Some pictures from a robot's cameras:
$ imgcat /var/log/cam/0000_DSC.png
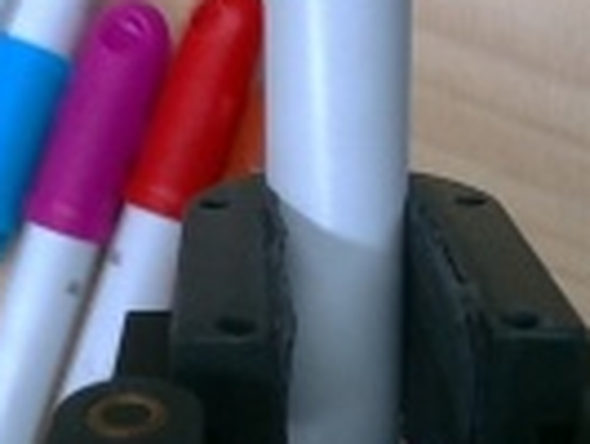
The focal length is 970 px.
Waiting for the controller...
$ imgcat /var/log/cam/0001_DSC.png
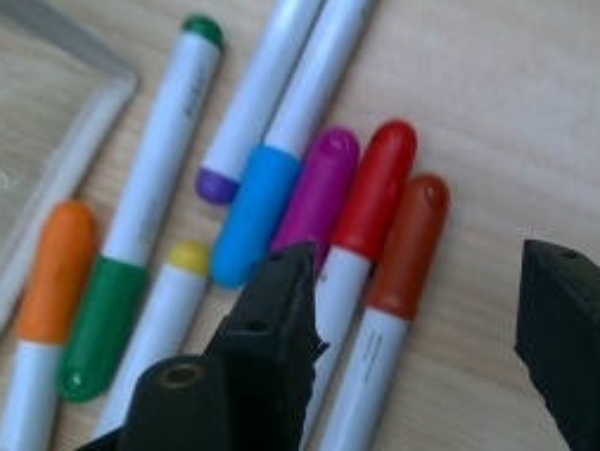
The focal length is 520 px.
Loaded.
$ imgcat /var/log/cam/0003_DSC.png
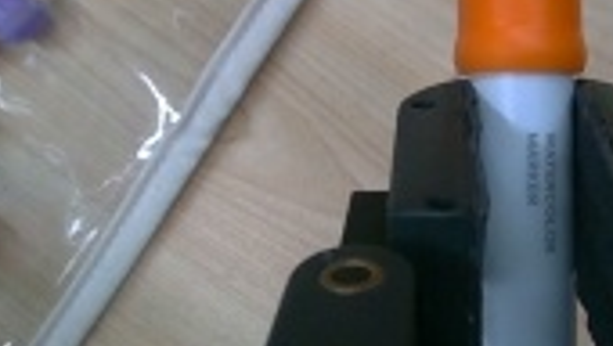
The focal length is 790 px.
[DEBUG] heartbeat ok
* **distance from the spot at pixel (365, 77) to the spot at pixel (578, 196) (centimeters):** 11
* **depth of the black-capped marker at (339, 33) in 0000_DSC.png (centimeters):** 9
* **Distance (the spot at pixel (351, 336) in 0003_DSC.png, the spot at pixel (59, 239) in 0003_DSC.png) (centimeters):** 17
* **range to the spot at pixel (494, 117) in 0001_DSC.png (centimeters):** 18
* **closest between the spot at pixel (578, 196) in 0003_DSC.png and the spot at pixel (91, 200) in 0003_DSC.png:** spot at pixel (578, 196) in 0003_DSC.png
